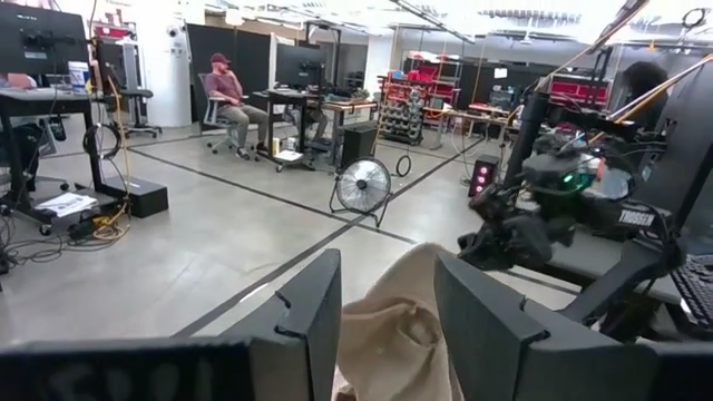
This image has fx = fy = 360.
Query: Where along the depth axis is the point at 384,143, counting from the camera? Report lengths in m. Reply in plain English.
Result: The camera's distance to the point at 384,143 comes out to 5.60 metres.
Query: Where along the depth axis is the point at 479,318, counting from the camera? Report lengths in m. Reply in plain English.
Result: The camera's distance to the point at 479,318 comes out to 0.08 metres.
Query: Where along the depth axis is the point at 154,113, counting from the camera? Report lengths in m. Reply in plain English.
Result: The camera's distance to the point at 154,113 comes out to 5.25 metres.
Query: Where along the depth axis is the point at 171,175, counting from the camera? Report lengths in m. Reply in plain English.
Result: The camera's distance to the point at 171,175 comes out to 3.89 metres.
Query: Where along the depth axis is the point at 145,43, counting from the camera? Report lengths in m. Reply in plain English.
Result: The camera's distance to the point at 145,43 comes out to 4.94 metres.
